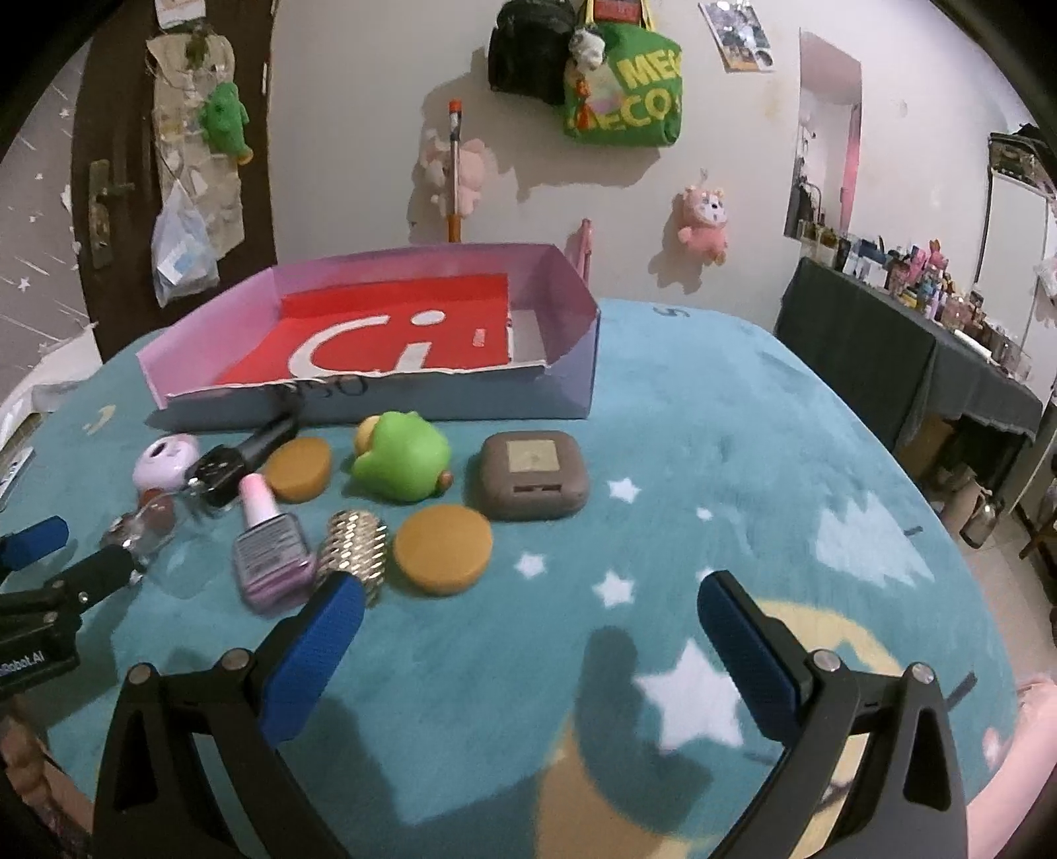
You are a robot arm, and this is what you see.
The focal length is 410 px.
Input: Toward the gold studded cylinder: must the shallow box at <583, 371> shift left or right in the frame?
A) left
B) right
Output: A) left
Input: Does sliding the shallow box at <583, 371> across to the tan disc bring it closer to the camera or take it farther from the camera?
A) farther
B) closer
Output: B) closer
Input: Which horizontal direction does the green frog toy take toward the shallow box at <583, 371> in this image, right or left?
A) right
B) left
Output: A) right
